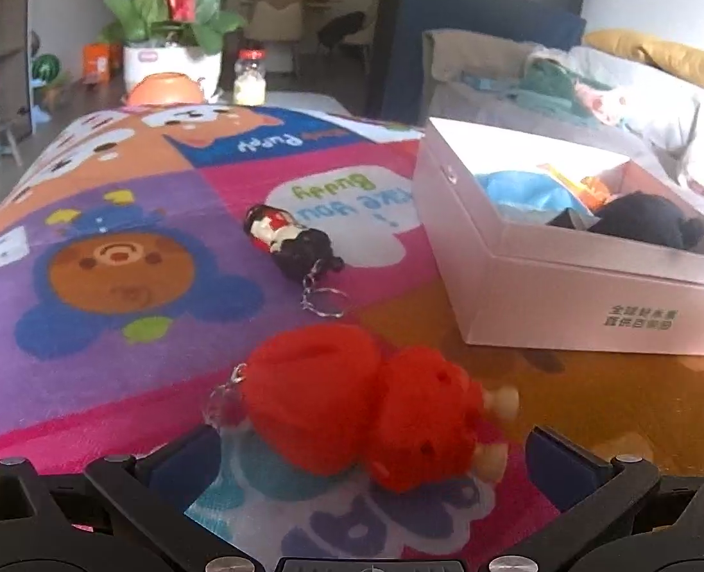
Input: Compare the depth of the red plush keychain @ <369, 416> and the mat @ <125, 198>; which is closer to the camera?
Output: The red plush keychain, I think.
Input: How far is the surface at <300, 61> from where the picture was taken in cm?
Output: Somewhere near 391.1 centimeters.
Input: What's the camera depth reading for the surface at <373, 144> in cm?
Output: It's 47.2 centimeters away.
Input: i need the depth for the surface at <360, 196>
I need it in cm.
Output: 38.6 centimeters, roughly.
Input: does the camera sit more than 75 centimeters from the surface at <511, 51>
Output: Yes.
